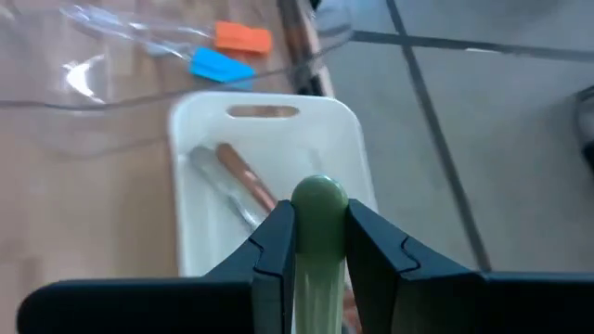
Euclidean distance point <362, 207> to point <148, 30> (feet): 1.0
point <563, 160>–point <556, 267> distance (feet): 2.4
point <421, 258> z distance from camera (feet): 0.2
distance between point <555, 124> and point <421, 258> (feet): 8.6
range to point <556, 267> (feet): 5.1
